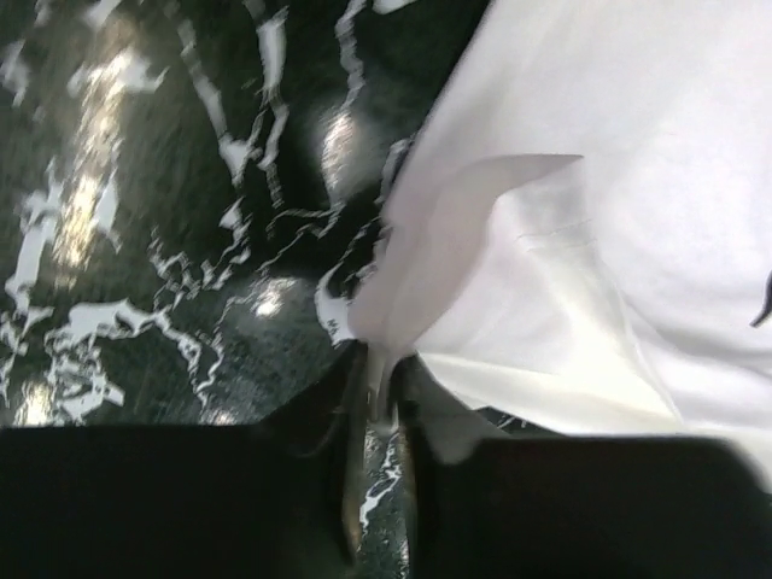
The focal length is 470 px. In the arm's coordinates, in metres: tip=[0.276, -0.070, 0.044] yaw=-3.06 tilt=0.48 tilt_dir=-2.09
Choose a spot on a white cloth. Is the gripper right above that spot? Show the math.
White cloth: at (601, 302)
Spot straight below the gripper: (358, 307)
Gap right in the image ≈ 0.103 m
Gap up in the image ≈ -0.006 m
Image right, in the arm's axes = (cos(yaw), sin(yaw)) = (cos(-3.06), sin(-3.06)) = (-0.997, -0.082)
Image up, in the arm's axes = (-sin(yaw), cos(yaw)) = (0.082, -0.997)
Move = gap right · image right + gap up · image up = 0.103 · (-0.997, -0.082) + (-0.006) · (0.082, -0.997) = (-0.103, -0.002) m
New position = tip + move = (0.276, -0.070) + (-0.103, -0.002) = (0.173, -0.072) m
Distance to move = √((-0.103)² + (-0.002)²) = 0.103 m
Lined up (within 0.02 m)? 0.103 ≥ 0.02, so no
